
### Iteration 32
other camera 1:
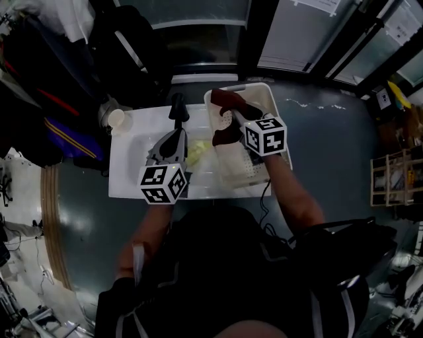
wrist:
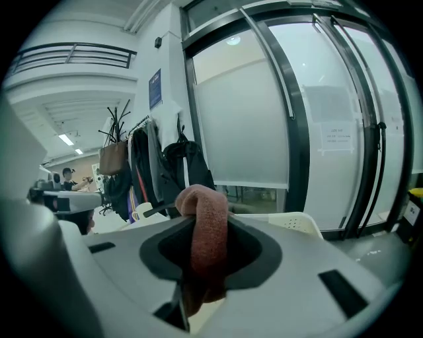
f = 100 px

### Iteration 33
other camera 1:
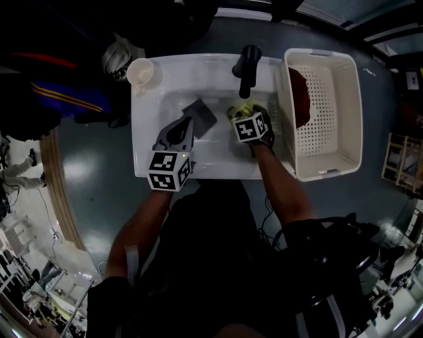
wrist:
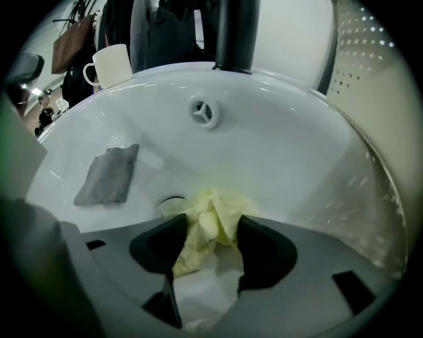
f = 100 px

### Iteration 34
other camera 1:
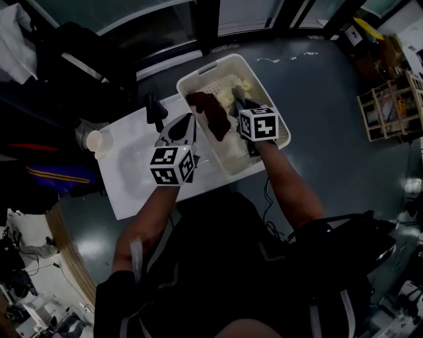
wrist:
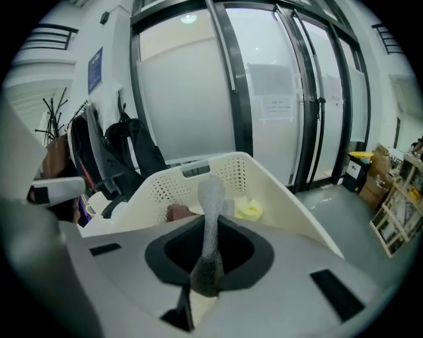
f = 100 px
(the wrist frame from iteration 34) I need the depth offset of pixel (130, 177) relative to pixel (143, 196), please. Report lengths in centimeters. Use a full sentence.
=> The additional distance from the camera to pixel (130, 177), beyond pixel (143, 196), is 23.9 centimetres.
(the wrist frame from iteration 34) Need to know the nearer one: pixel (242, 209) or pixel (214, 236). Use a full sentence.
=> Between pixel (214, 236) and pixel (242, 209), the nearer to the camera turns out to be pixel (214, 236).
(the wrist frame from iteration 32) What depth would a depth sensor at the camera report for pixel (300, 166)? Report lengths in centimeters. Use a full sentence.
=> Looking through the camera, pixel (300, 166) is about 63.0 centimetres away.
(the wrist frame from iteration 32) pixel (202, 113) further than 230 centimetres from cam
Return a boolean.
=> False
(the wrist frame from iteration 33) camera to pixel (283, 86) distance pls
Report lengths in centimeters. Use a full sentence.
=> The range from the camera to pixel (283, 86) is 6.8 centimetres.
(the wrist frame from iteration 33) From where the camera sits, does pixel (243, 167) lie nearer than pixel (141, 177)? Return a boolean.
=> True
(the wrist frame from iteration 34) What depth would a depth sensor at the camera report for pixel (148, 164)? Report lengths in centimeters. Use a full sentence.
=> Measured from the camera, pixel (148, 164) is 47.7 centimetres away.
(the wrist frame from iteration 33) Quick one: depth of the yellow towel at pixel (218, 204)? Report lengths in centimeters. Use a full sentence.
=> From where the picture was taken, the yellow towel at pixel (218, 204) is about 8.8 centimetres away.
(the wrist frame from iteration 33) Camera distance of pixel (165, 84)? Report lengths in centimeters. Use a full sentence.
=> From the lens, pixel (165, 84) is about 9.7 centimetres away.
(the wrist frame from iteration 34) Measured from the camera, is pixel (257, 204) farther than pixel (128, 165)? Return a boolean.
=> False
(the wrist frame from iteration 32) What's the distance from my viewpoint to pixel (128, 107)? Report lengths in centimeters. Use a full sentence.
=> Along the camera's viewing axis, pixel (128, 107) is 152.8 centimetres out.
